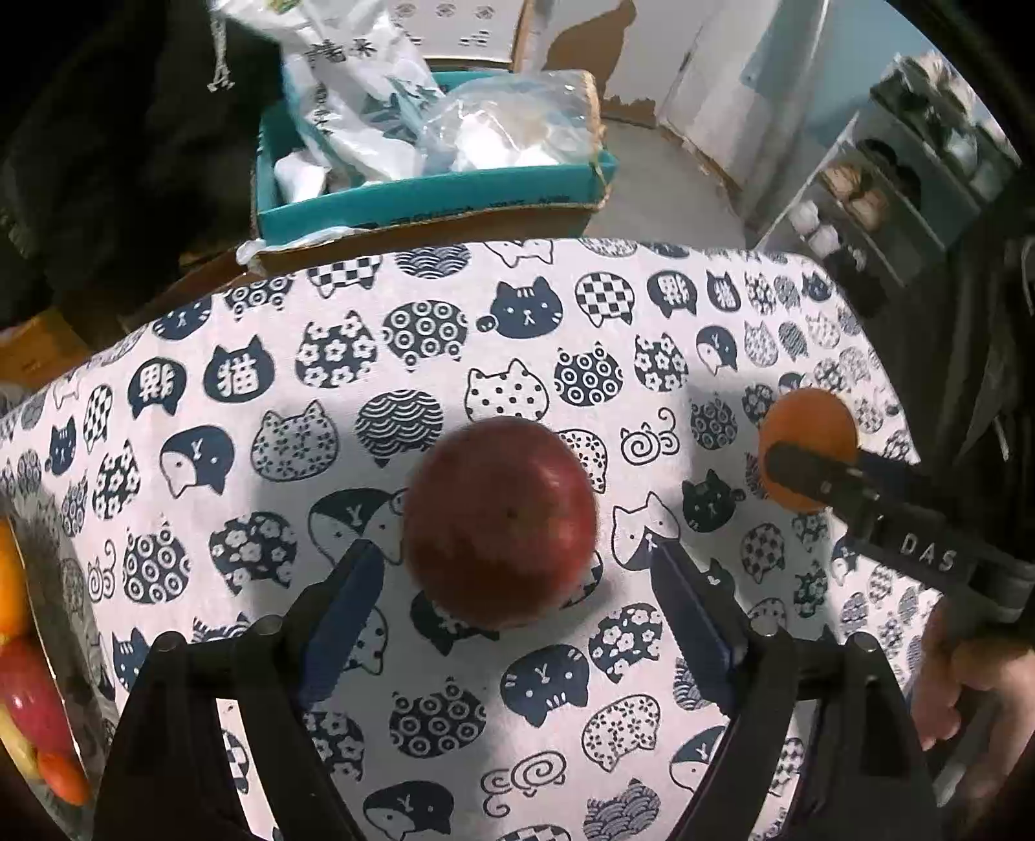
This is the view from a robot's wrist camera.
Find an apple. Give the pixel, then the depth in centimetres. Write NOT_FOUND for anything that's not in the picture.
500,521, 12 cm
